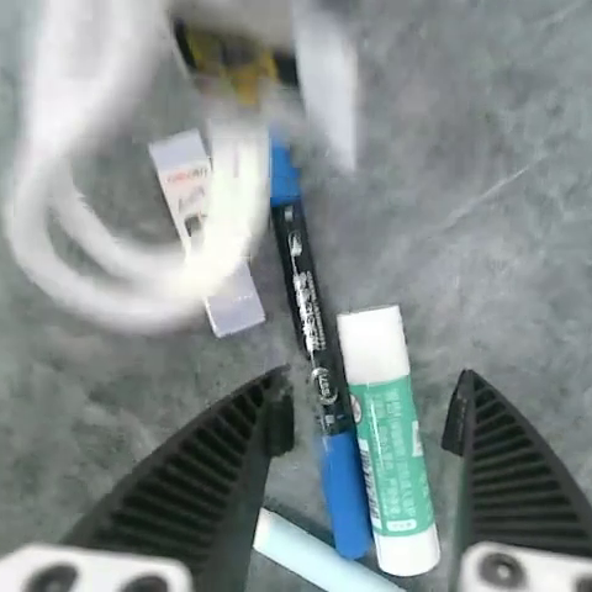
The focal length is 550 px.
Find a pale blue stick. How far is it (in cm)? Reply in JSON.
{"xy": [306, 556], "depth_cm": 17.6}
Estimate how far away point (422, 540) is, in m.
0.169
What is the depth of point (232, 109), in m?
0.191
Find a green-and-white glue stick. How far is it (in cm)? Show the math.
Location: (387, 432)
Opposite edges: (359, 448), (419, 437)
Span in the image = √((419 - 359)² + (448 - 437)²) = 61 px
Physical span ≈ 1.9 cm
Depth = focal length · physical span / span in the image = 550 · 1.9 / 61 = 17.1 cm
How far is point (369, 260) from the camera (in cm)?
19.0
